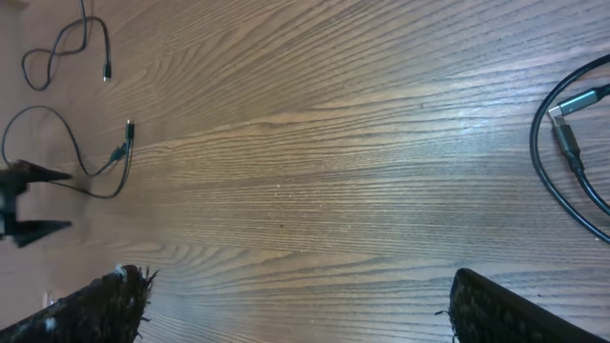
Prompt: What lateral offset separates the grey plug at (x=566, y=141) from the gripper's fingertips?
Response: From here, 18.9 centimetres to the right.

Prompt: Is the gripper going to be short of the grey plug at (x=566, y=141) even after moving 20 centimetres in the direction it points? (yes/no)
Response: no

